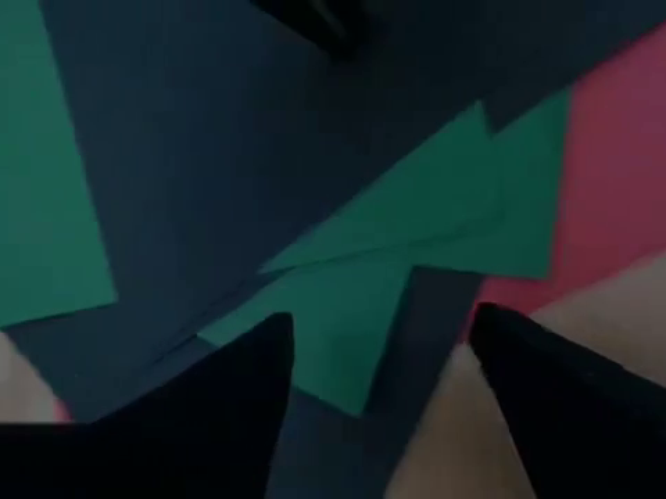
The photo places the spot at pixel (x=558, y=215) at a depth of 10.6 centimeters.
The photo places the spot at pixel (x=312, y=241) at a depth of 13.7 centimeters.
The photo places the spot at pixel (x=231, y=67) at a depth of 16.8 centimeters.
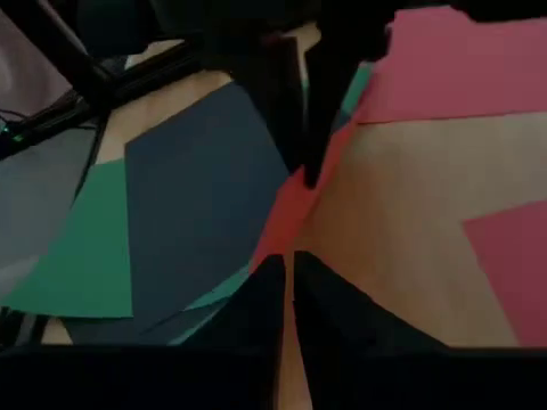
The photo places the spot at pixel (x=489, y=144) at a depth of 31.6 centimeters.
The photo places the spot at pixel (x=241, y=65) at a depth of 16.9 centimeters.
The photo places the spot at pixel (x=243, y=201) at a depth of 37.6 centimeters.
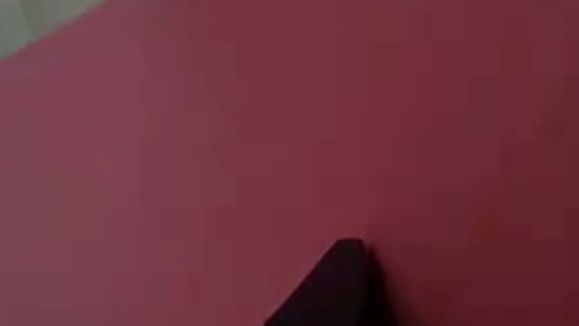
The photo places the spot at pixel (x=175, y=183) at a depth of 23.1 centimeters.
The photo places the spot at pixel (x=95, y=156) at a depth of 24.1 centimeters.
The photo places the spot at pixel (x=70, y=281) at a depth of 22.7 centimeters.
